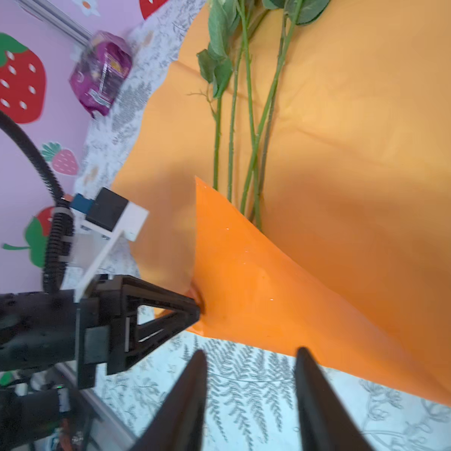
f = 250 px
### Give me the range from the camera to the purple packet @ <102, 69>. I need it in centimeters. Answer in JSON.
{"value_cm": 53.7}

### Estimate the physical length of the purple packet @ <102, 69> from the picture. I need it in centimeters. Answer in JSON.
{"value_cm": 16.1}

